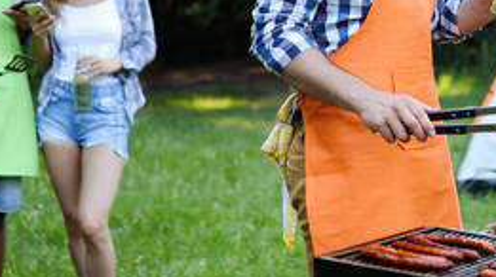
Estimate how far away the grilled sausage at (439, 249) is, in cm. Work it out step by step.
Edges: (407, 237), (478, 258)
True span ≈ 18.5 cm
Apparent span = √((478 − 407)² + (258 − 237)²) = 74 px
Focal length ≈ 980 px
Depth = focal length × true span / apparent span = 980 × 18.5 / 74 = 245.0 cm
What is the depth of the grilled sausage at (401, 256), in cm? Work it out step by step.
Edges: (359, 249), (452, 267)
True span ≈ 22.3 cm
Apparent span = √((452 − 359)² + (267 − 249)²) = 95 px
Depth = focal length × true span / apparent span = 980 × 22.3 / 95 = 230.0 cm
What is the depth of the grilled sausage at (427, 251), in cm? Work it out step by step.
Edges: (390, 244), (462, 255)
True span ≈ 18.0 cm
Apparent span = √((462 − 390)² + (255 − 244)²) = 73 px
Depth = focal length × true span / apparent span = 980 × 18.0 / 73 = 241.6 cm
